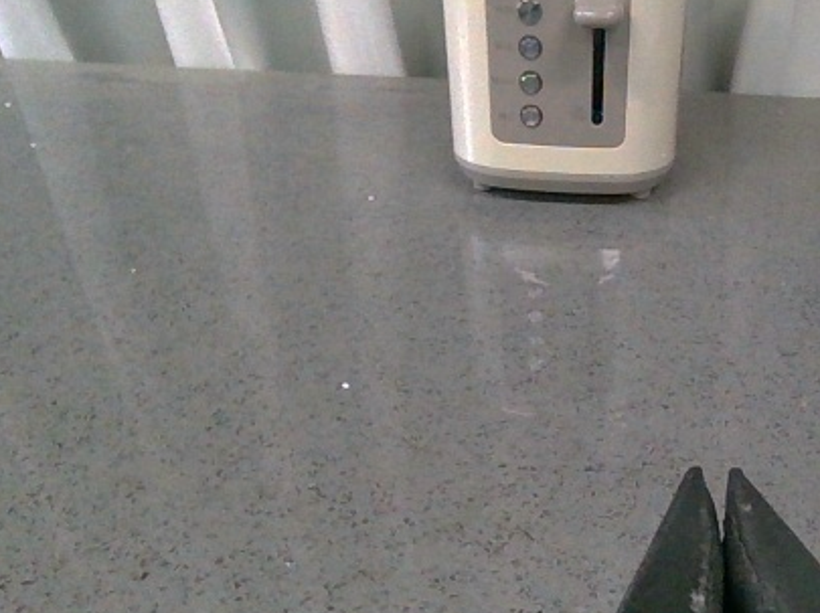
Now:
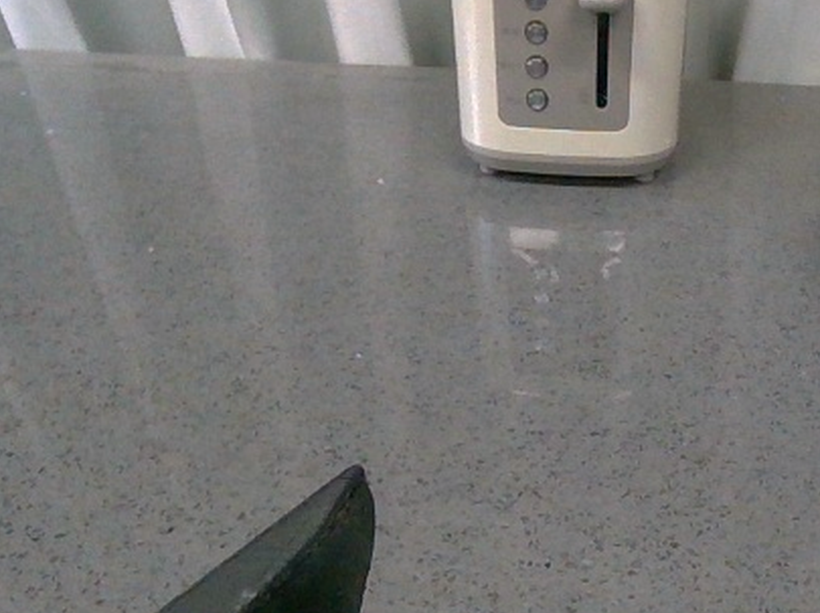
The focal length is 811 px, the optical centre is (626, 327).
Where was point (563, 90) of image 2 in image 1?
[558, 106]
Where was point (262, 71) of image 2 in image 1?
[252, 82]
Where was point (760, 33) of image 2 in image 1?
[758, 44]
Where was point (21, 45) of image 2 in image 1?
[8, 54]
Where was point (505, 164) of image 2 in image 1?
[497, 181]
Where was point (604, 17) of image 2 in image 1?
[599, 32]
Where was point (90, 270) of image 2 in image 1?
[69, 292]
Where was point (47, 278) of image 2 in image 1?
[25, 300]
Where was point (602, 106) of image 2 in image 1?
[597, 122]
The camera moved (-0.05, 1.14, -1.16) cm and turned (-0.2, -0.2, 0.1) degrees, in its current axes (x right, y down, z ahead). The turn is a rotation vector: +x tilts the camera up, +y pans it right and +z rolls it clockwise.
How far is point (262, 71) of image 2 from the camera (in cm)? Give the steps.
Match in image 1: (252, 82)
Lens distortion: small
With the camera's turn undone = (252, 82) rotated by (0.2, 0.2, -0.1) degrees = (255, 80)
Shift in y = 80 - 71 = 9 px, too small to triangulate
Depth by eye: about 77.8 cm
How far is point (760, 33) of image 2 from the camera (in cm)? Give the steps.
Match in image 1: (758, 44)
Lens distortion: small
With the camera's turn undone = (758, 44) rotated by (0.2, 0.2, -0.1) degrees = (761, 40)
Shift in y = 40 - 33 = 7 px, too small to triangulate
Depth by eye: about 75.5 cm
